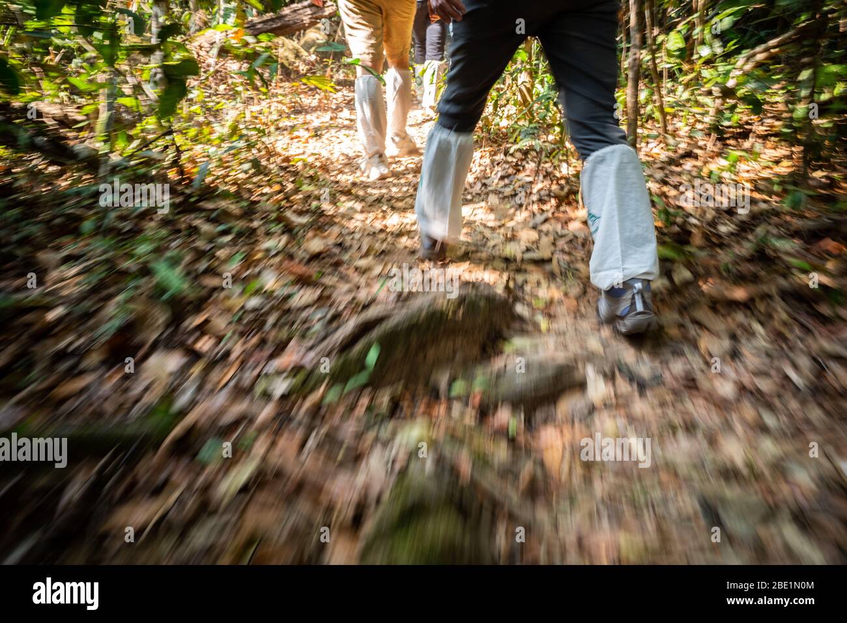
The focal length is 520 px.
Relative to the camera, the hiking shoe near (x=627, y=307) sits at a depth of 42.4 inches.
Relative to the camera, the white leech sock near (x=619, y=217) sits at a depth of 42.7 inches.
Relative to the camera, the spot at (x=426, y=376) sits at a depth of 39.9 inches.
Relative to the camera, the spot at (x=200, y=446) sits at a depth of 34.2 inches.
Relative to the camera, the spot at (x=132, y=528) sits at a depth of 29.0 inches.
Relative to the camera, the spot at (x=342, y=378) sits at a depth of 39.4 inches.
